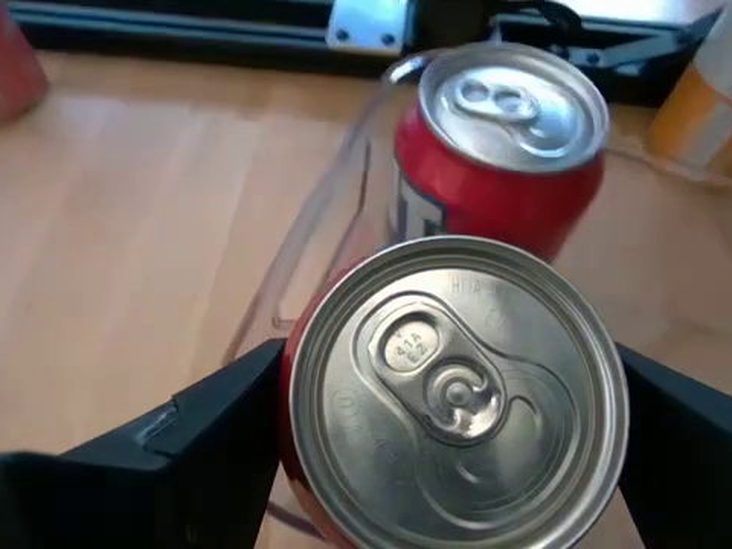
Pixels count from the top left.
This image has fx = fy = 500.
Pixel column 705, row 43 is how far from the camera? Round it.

27 cm

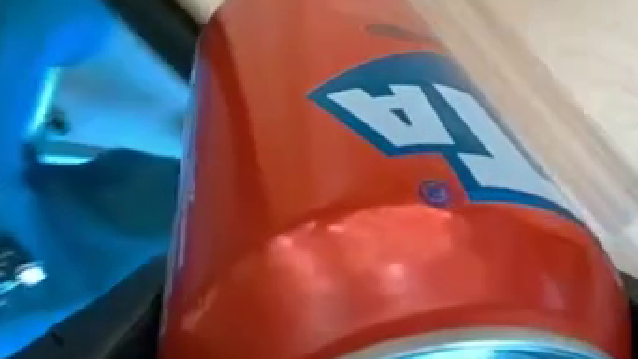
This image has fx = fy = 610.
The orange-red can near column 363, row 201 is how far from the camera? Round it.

7 cm

